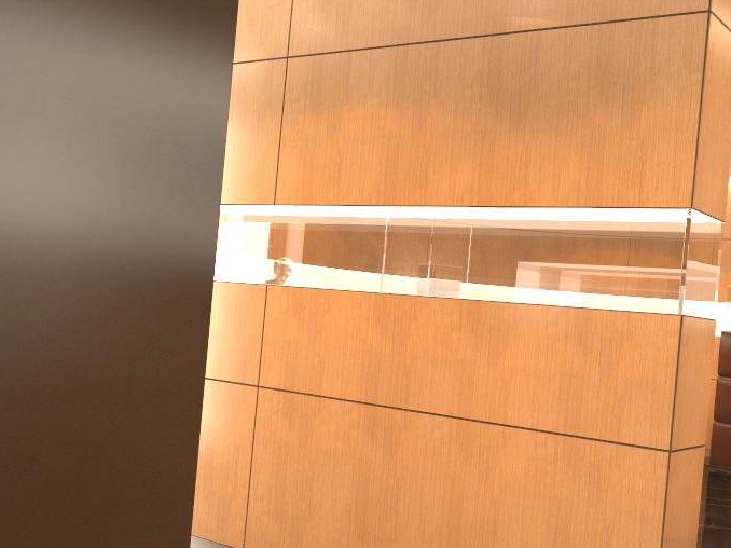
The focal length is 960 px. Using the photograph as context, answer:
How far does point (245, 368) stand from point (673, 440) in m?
2.25

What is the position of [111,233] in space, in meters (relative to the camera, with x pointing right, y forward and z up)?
(-0.19, 0.73, 0.03)

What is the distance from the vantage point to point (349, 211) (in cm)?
458

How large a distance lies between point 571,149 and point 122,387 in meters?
3.35

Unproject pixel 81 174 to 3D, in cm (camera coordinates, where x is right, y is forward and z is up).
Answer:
(-21, 71, 7)

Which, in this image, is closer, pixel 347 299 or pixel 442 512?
pixel 442 512

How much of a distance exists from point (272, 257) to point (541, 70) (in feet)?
5.47

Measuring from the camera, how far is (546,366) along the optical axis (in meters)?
3.86

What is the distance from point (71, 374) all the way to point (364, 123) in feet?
12.9

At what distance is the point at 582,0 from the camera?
3913mm

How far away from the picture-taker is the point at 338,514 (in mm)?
4456

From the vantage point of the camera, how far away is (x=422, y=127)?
4.35m

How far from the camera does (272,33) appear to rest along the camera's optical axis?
16.4 ft

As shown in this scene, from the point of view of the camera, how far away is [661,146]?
144 inches

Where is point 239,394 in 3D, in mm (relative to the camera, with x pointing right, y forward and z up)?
(-641, 4912, -616)

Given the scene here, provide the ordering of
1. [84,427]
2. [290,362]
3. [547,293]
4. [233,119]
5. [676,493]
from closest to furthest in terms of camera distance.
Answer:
1. [84,427]
2. [676,493]
3. [547,293]
4. [290,362]
5. [233,119]

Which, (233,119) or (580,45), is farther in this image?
(233,119)

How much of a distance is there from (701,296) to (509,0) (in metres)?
1.50

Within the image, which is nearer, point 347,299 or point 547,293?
point 547,293

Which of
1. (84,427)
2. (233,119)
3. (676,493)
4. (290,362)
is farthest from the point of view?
(233,119)

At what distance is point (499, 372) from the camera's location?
3.99 metres

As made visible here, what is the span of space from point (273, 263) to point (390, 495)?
4.36 ft

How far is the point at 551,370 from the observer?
3846 millimetres
